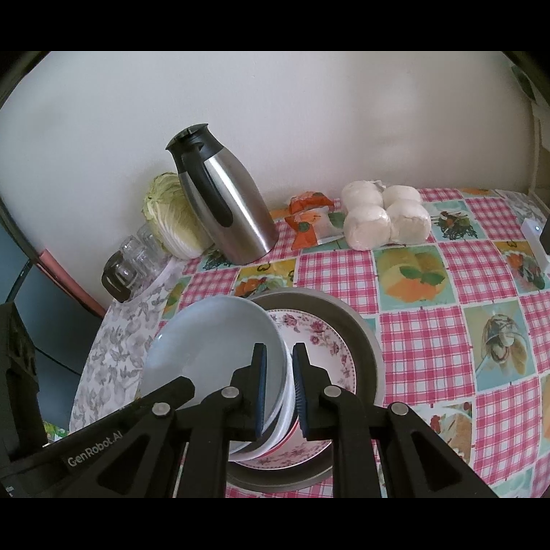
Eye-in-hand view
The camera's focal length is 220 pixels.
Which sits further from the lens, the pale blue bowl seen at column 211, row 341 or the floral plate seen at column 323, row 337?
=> The floral plate.
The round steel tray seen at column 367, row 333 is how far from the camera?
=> 19.7 centimetres.
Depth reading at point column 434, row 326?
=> 22.0 centimetres.
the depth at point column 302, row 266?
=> 36.5 centimetres.
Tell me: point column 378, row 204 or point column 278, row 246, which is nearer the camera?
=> Point column 378, row 204.
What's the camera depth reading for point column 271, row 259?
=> 40.9 centimetres.
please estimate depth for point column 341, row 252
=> 35.2 centimetres.
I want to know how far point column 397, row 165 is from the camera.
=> 39.7 centimetres.
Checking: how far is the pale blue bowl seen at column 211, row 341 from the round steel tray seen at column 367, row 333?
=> 14.4 centimetres.
